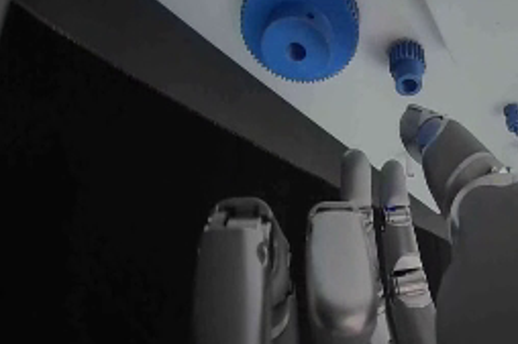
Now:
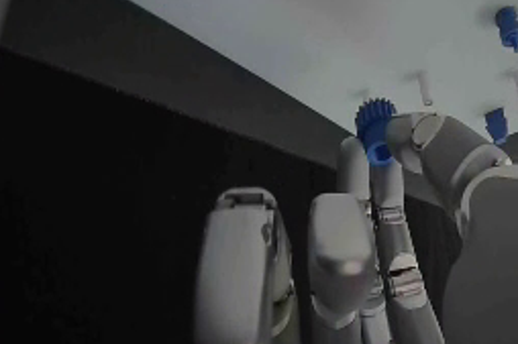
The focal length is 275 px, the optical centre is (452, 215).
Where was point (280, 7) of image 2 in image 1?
[358, 97]
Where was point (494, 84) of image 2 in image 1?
[503, 152]
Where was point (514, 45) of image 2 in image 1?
[516, 131]
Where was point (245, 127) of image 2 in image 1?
[311, 166]
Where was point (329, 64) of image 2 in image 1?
[384, 134]
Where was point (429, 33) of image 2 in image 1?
[456, 119]
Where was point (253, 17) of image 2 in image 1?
[339, 100]
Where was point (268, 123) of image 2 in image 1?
[329, 166]
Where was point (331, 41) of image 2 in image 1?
[389, 120]
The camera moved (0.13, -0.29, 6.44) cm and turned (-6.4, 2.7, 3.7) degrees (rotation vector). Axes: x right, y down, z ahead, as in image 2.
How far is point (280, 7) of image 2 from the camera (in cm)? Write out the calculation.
In image 1: (358, 97)
Lens distortion: too large to triangulate
Depth ≈ 9.3 cm
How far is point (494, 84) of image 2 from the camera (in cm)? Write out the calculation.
In image 1: (503, 152)
Lens distortion: too large to triangulate
Depth ≈ 19.8 cm
